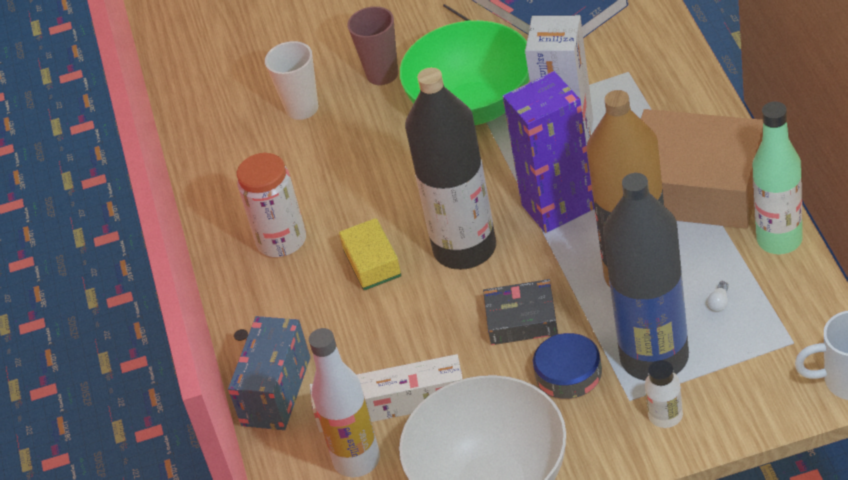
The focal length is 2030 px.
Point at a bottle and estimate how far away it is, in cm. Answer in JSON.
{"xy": [663, 395], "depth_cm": 243.8}
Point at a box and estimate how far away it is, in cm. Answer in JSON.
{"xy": [707, 165], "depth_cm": 267.5}
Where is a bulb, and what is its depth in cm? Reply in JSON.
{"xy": [718, 297], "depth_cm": 257.7}
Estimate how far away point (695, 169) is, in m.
2.673
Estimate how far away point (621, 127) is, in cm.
244.9
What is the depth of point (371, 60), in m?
2.954
